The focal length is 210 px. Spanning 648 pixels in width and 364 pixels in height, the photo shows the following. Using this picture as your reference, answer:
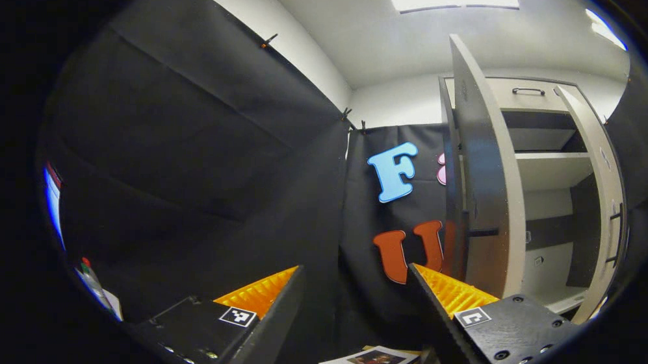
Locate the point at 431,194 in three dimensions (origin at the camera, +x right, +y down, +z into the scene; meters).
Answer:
(0.432, 0.063, 0.760)

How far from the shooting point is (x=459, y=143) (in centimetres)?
36.1

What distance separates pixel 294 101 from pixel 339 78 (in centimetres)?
116.8

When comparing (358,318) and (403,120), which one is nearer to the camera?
(358,318)

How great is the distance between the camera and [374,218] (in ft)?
2.743

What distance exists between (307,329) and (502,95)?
1.026m

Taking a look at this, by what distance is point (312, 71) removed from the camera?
4.246ft

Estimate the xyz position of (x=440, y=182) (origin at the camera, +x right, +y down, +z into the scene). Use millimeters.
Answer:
(478, 6, 756)

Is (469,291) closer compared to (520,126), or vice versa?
(469,291)

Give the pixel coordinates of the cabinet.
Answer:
(547, 166)

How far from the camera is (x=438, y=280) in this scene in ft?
0.341

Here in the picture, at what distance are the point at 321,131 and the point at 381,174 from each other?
333mm

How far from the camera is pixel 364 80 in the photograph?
1.714m

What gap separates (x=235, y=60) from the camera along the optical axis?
49.6 cm

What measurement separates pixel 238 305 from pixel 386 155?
0.903 metres

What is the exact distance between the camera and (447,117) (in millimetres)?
391

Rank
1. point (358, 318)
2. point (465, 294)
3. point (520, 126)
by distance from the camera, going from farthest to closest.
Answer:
point (358, 318) > point (520, 126) > point (465, 294)

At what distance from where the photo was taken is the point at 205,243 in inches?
17.32
